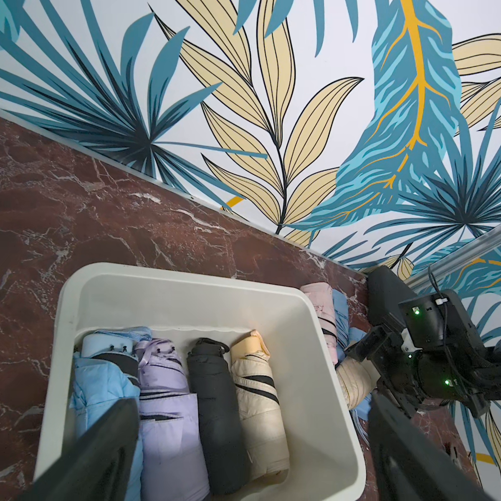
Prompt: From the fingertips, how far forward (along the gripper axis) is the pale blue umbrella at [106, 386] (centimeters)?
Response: Roughly 12.6 centimeters ahead of the tips.

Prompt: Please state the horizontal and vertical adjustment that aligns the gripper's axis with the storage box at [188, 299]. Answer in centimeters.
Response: In the gripper's own frame, pointing the fingers straight at the storage box at [188, 299] calls for a shift of 7.0 centimeters to the left and 10.4 centimeters down.

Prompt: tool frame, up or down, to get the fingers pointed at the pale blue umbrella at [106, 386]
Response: The gripper should go down.

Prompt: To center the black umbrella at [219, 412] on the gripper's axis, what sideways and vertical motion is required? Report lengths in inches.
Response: Go 1.5 inches to the left and 9.1 inches down.

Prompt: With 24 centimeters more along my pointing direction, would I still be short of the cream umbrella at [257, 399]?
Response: No.

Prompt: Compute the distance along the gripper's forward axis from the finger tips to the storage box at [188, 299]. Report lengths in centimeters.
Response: Around 19.9 centimeters forward.

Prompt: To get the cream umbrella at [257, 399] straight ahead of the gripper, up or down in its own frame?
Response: Shift down.

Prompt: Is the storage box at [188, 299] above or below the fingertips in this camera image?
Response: The storage box at [188, 299] appears above the fingertips in the camera image.

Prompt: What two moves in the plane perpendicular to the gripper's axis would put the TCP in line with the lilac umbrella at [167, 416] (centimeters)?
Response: To center the lilac umbrella at [167, 416] on the tool axis, the gripper moves 8.9 centimeters to the left and 19.7 centimeters down.

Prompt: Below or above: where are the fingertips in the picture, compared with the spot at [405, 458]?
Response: In the picture, the fingertips are above the spot at [405, 458].

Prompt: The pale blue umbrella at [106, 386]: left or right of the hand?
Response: The answer is left.

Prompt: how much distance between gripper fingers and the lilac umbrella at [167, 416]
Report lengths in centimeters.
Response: About 25.2 centimeters straight-line.

